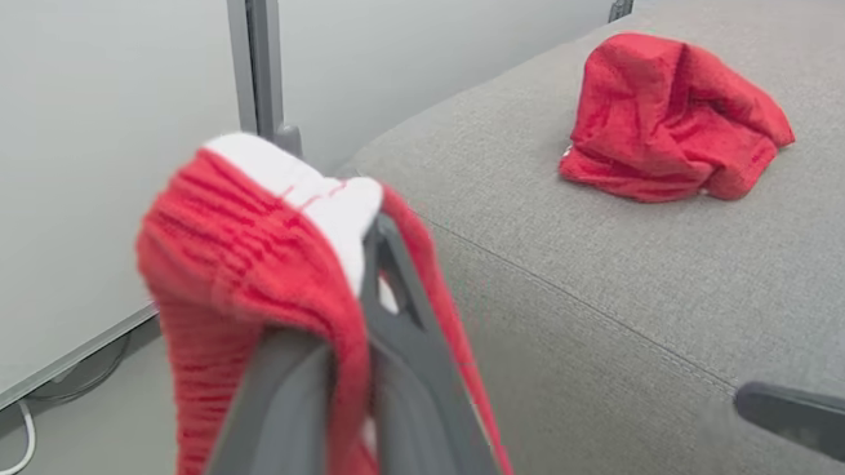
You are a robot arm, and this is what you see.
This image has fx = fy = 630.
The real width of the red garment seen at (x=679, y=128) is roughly 11.5cm.
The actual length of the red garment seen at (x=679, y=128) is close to 16.3cm.
